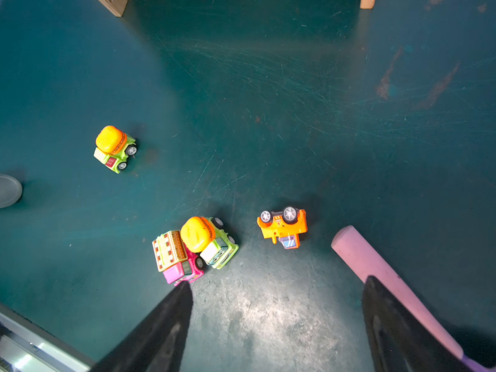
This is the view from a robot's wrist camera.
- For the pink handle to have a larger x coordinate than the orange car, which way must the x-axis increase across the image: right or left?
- Right
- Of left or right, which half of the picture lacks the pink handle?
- Left
